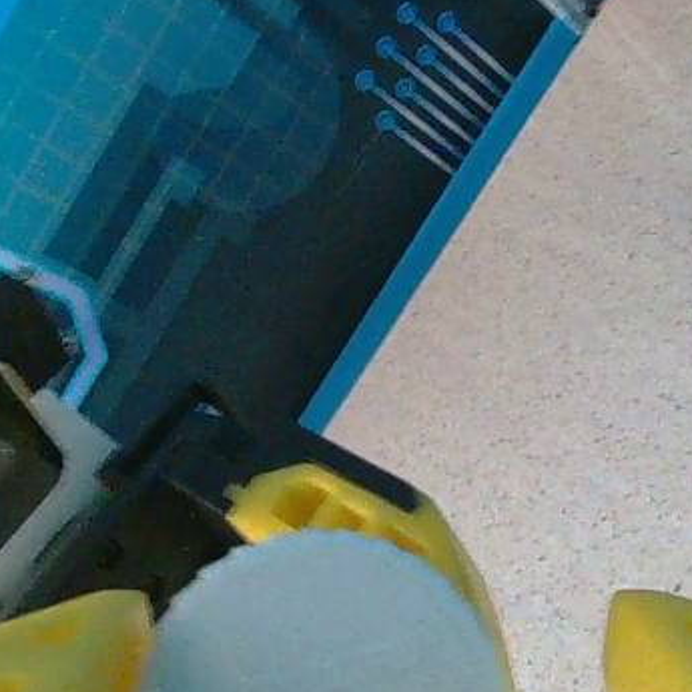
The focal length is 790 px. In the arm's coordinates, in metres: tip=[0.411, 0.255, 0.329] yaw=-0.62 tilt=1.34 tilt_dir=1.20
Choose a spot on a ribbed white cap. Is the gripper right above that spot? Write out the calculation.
Ribbed white cap: at (315, 672)
Spot straight below the gripper: (379, 630)
Error right in the image ≈ -0.005 m
Error up in the image ≈ -0.005 m
Image right, in the arm's axes = (cos(yaw), sin(yaw)) = (cos(-0.62), sin(-0.62)) = (0.814, -0.581)
Image up, in the arm's axes = (-sin(yaw), cos(yaw)) = (0.581, 0.814)
Move = error right × image right + error up × image up = -0.005 × (0.814, -0.581) + (-0.005) × (0.581, 0.814) = (-0.007, -0.001) m
Goal = tip + move = (0.411, 0.255) + (-0.007, -0.001) = (0.404, 0.254) m
Distance to move = √((-0.007)² + (-0.001)²) = 0.007 m
Lined up (within 0.02 m)? 0.007 < 0.02, so yes
